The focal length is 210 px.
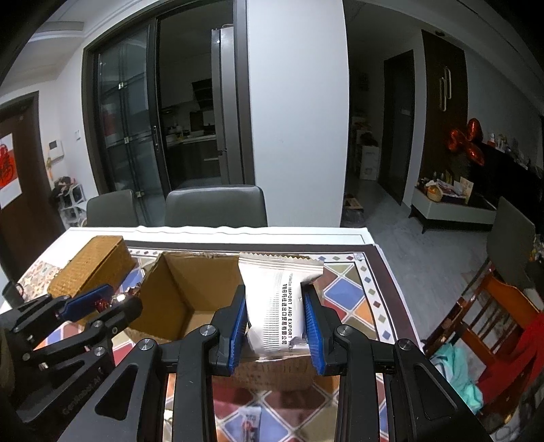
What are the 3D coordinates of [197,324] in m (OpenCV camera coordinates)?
(-0.141, 0.165, 0.341)

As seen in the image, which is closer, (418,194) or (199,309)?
(199,309)

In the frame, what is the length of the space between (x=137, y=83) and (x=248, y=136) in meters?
1.084

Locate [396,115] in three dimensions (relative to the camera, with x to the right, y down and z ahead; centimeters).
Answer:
(172.1, -168.5, 224.6)

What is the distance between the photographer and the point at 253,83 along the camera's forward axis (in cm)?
100.0

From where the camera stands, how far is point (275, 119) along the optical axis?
1115 mm

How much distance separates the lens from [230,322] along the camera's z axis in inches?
3.23

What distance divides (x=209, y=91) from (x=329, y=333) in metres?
3.715

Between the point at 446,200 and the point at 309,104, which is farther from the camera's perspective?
the point at 446,200

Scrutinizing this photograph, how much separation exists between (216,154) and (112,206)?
263.7cm

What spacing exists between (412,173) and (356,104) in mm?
1980

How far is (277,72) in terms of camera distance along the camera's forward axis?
953mm

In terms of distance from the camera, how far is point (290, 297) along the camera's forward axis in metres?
0.100

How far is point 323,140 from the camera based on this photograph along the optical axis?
1168 millimetres

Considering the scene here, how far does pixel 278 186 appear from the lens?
1356mm

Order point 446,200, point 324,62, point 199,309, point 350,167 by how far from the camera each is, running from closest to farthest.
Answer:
point 199,309
point 324,62
point 446,200
point 350,167

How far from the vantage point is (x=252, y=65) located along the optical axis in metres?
0.932

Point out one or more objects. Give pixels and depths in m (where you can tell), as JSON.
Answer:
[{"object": "glass door", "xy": [126, 136]}, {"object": "white snack packet", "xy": [279, 296], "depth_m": 0.100}]
